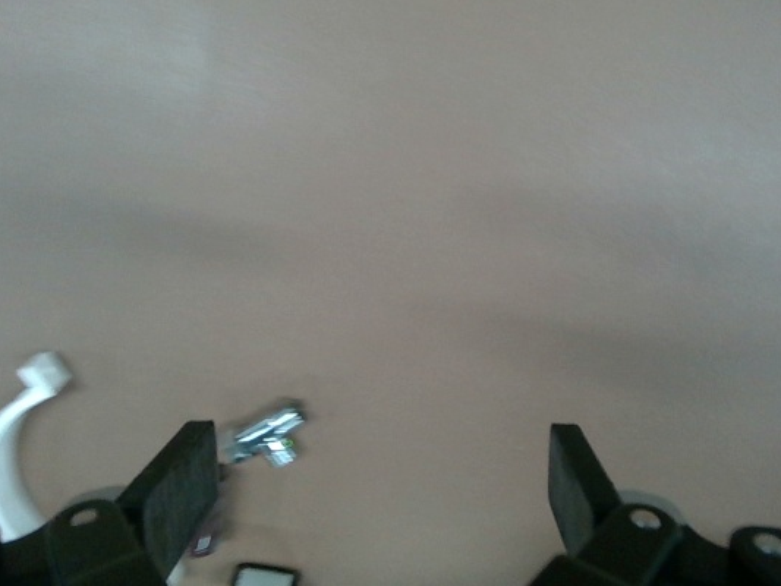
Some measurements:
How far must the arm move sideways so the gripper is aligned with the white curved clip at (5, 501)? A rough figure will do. It's 12 in left.
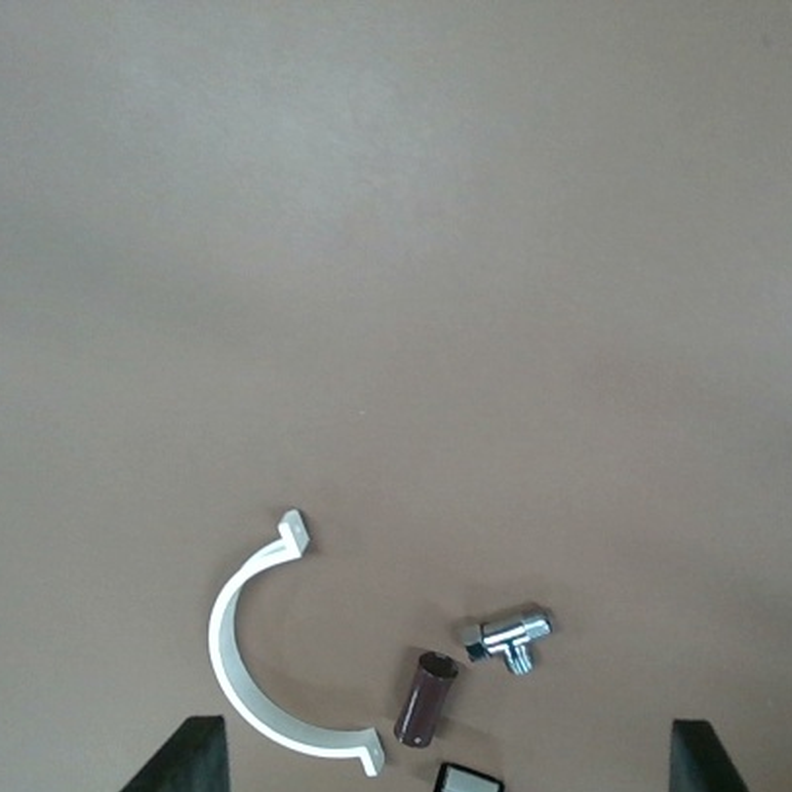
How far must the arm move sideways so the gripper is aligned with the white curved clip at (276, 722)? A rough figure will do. It's 6 in left.
